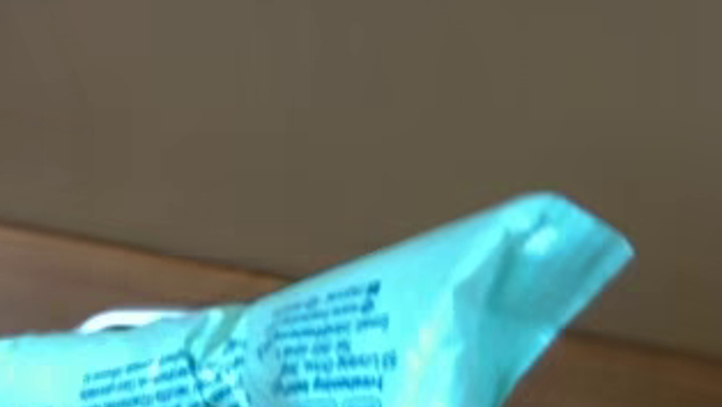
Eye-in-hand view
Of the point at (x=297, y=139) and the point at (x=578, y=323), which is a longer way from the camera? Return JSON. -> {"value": "point at (x=578, y=323)"}
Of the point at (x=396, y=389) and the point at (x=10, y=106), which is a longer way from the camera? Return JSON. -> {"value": "point at (x=10, y=106)"}
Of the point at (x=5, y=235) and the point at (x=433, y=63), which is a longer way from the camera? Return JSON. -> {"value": "point at (x=5, y=235)"}
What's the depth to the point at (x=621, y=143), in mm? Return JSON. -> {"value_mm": 360}
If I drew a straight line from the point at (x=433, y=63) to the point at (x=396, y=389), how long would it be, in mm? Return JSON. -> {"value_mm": 274}
